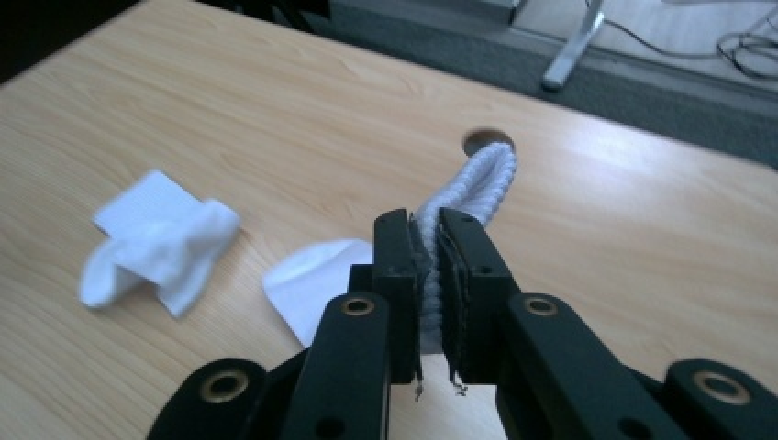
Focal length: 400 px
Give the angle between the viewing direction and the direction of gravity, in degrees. 33
